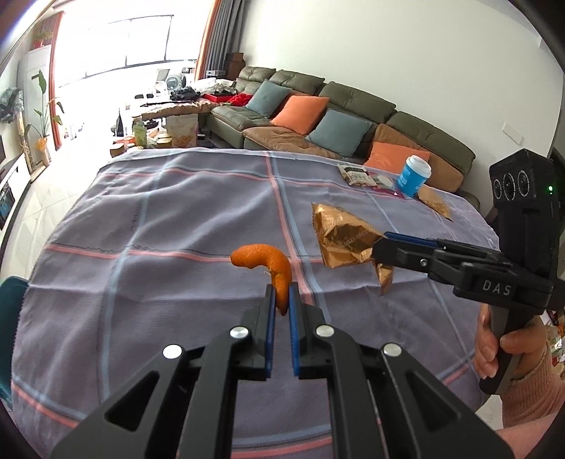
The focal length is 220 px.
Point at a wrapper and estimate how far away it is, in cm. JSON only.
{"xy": [346, 239], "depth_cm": 15.9}
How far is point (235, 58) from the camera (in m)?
2.416
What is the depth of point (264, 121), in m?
1.718
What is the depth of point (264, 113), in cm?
185.3
